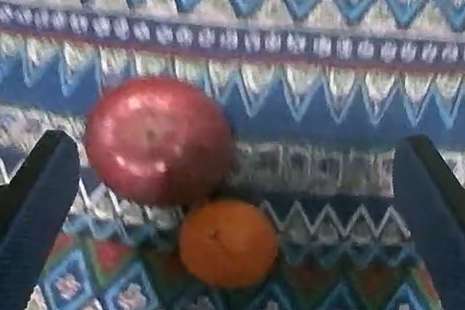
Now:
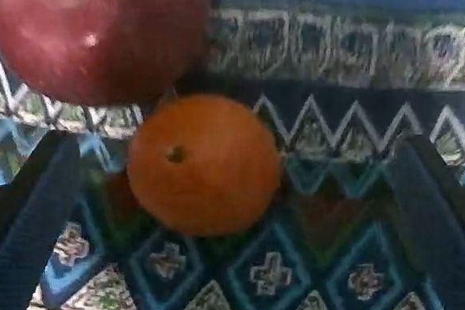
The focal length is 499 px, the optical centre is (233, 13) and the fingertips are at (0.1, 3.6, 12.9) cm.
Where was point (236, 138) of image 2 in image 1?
[250, 225]
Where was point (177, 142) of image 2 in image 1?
[214, 227]
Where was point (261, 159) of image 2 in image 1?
[266, 239]
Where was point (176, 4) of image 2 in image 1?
[214, 145]
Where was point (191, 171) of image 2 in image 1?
[221, 245]
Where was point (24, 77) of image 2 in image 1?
[114, 189]
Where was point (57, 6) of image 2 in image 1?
[138, 145]
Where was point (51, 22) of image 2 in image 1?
[134, 155]
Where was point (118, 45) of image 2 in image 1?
[179, 170]
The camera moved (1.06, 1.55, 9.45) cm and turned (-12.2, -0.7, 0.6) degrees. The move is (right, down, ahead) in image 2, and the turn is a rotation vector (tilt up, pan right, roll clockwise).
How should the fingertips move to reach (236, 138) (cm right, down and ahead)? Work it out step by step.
Match in image 1: (250, 225)
Lens distortion: too large to triangulate
Estimated depth ≈ 13.9 cm
Right of the camera = (x - centre x) × depth / focal length = (236 - 233) × 13.9 / 499 = 0.1 cm
Down from the camera = (y - centre y) × depth / focal length = (138 - 13) × 13.9 / 499 = 3.5 cm
From the fingertips = (right, down, depth) - fingertips = (0.1, 3.5, 13.9) - (0.1, 3.6, 12.9) = (0.0, -0.1, 1.0) cm
Between the fingers? maybe
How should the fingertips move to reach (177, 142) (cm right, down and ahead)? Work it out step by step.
Match in image 1: (214, 227)
Lens distortion: large, but it mostly cancels out here
Corrected for the turn = (214, 227) rotated by (12.2, 0.7, -0.6) degrees = (223, 110)
Parallax in x = 223 - 177 = 46 px
Pixels from centre = 223 - 233 = -10 px
Depth = (focal length × move right - pixels from centre × move ahead) / parallax = (499 × 1.06 - (-10) × 9.45) / 46 = (528.94 - (-94.5)) / 46 = 623.44 / 46 = 13.6 cm
Right of the camera = (x - centre x) × depth / focal length = (177 - 233) × 13.6 / 499 = -1.5 cm
Down from the camera = (y - centre y) × depth / focal length = (142 - 13) × 13.6 / 499 = 3.5 cm
From the fingertips = (right, down, depth) - fingertips = (-1.5, 3.5, 13.6) - (0.1, 3.6, 12.9) = (-1.6, -0.1, 0.7) cm
Between the fingers? maybe
